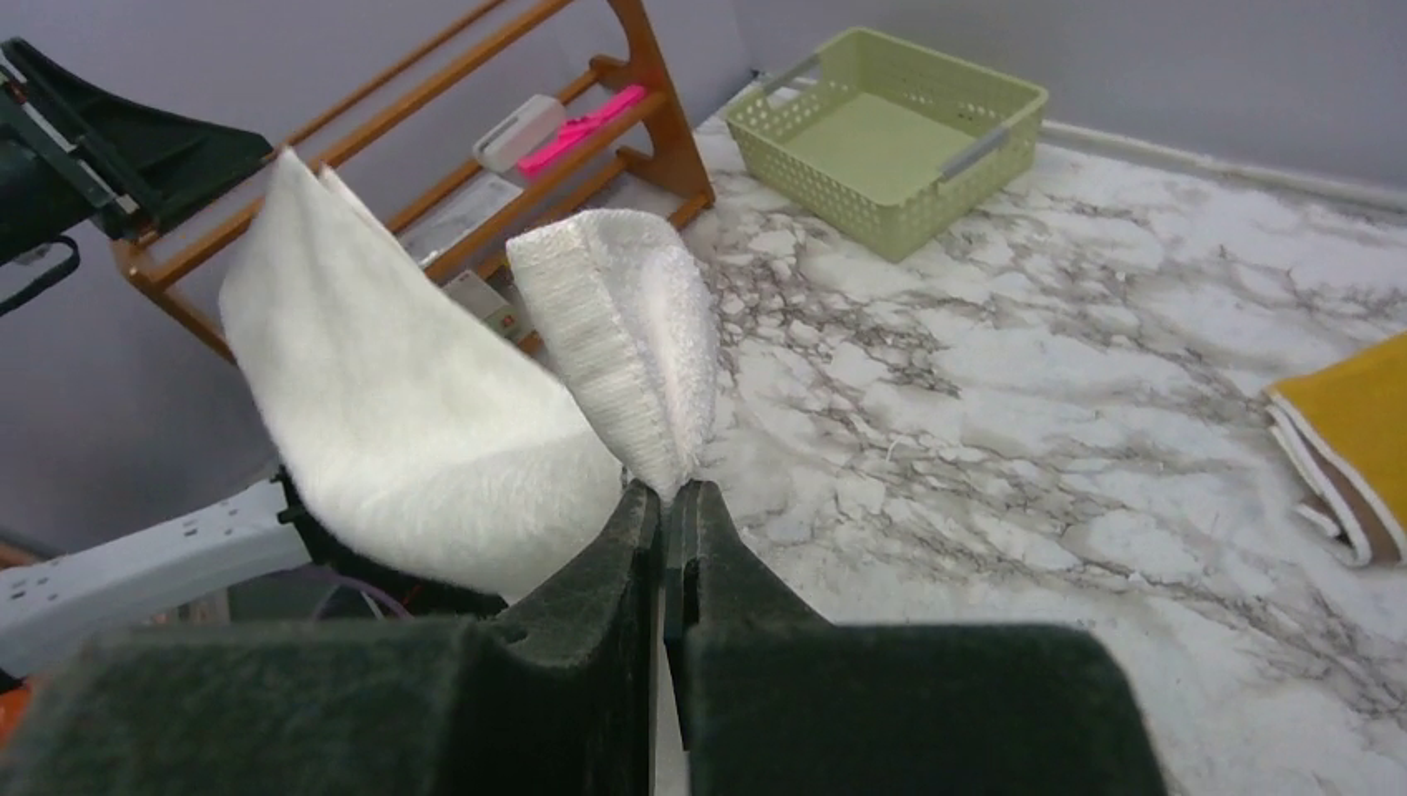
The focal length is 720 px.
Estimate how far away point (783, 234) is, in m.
0.795
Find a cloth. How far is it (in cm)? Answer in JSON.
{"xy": [618, 299], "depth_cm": 13.9}
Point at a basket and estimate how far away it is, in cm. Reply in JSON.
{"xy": [901, 140], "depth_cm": 82.9}
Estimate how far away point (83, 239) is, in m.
0.643
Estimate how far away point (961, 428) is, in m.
0.581
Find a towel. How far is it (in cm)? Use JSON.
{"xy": [1341, 405], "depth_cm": 47.4}
